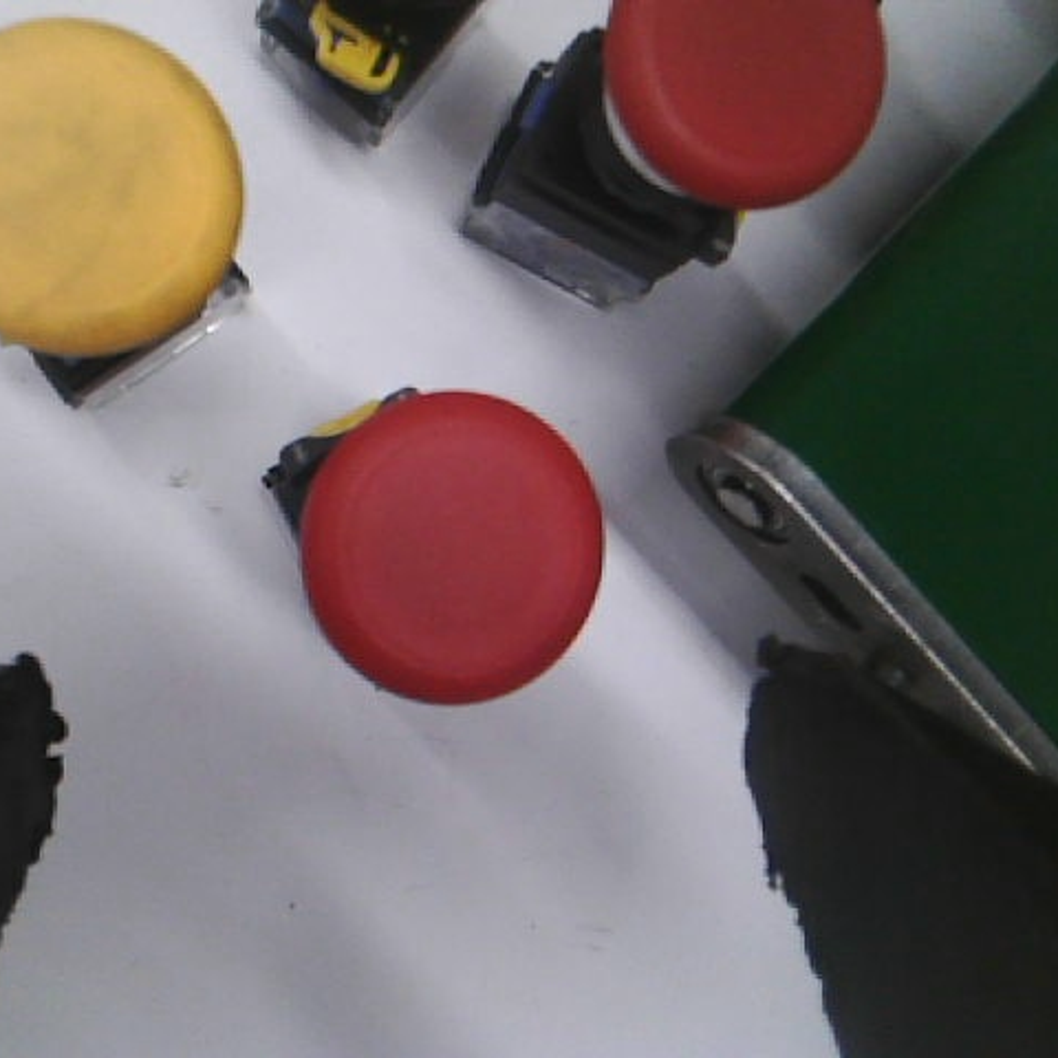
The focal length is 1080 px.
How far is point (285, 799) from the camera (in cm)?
20.1
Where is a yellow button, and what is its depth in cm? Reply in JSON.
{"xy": [73, 170], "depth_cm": 12.3}
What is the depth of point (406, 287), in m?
0.208
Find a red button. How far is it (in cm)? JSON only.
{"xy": [450, 519], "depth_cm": 13.1}
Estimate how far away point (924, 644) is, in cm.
14.7
